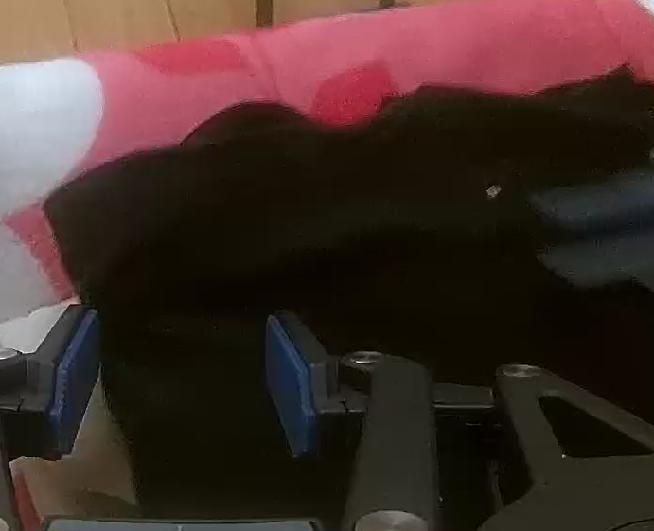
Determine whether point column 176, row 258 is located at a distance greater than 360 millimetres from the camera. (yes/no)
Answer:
No.
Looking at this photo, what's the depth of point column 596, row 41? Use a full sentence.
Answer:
From the lens, point column 596, row 41 is about 346 millimetres away.
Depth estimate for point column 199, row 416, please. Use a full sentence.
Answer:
Looking through the camera, point column 199, row 416 is about 145 millimetres away.
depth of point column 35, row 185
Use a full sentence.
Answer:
Point column 35, row 185 has a depth from the camera of 208 millimetres.
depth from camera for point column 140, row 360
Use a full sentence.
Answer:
From the lens, point column 140, row 360 is about 143 millimetres away.
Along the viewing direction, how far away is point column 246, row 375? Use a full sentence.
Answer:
Judging by eye, point column 246, row 375 is 148 millimetres from the camera.
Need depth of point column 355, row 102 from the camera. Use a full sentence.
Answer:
Relative to the camera, point column 355, row 102 sits at a depth of 274 millimetres.
